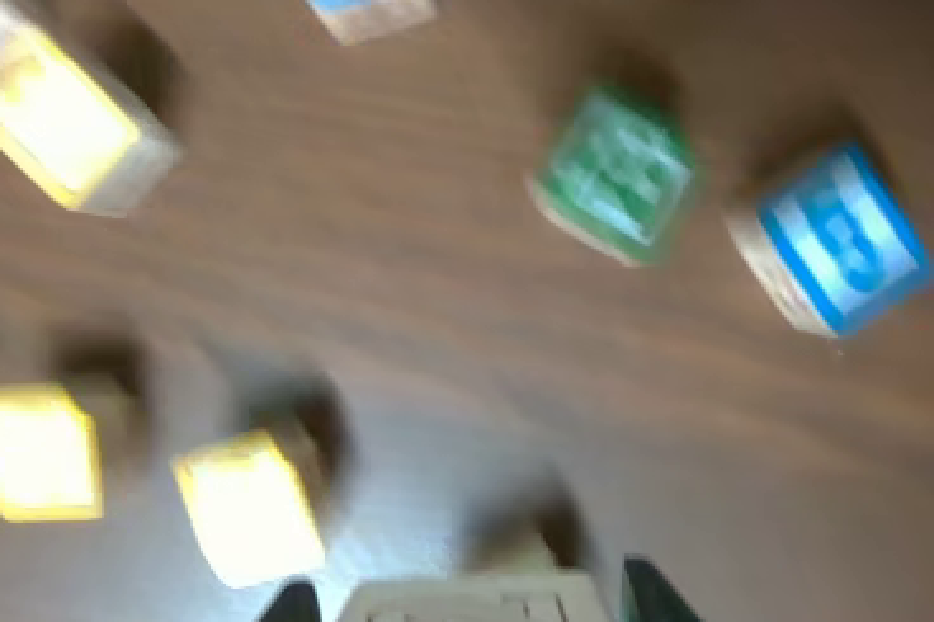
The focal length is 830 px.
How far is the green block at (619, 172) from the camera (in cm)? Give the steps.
Real size ~ 3.6 cm
Edge pixels: (586, 240), (650, 110)
Size in the image = sqrt((650 - 586)**2 + (240 - 110)**2) = 145 px
Depth = focal length * real size / size in the image = 830 * 3.6 / 145 = 20.6 cm
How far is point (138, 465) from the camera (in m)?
0.25
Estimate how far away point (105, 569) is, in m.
0.26
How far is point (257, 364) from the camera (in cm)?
24.7
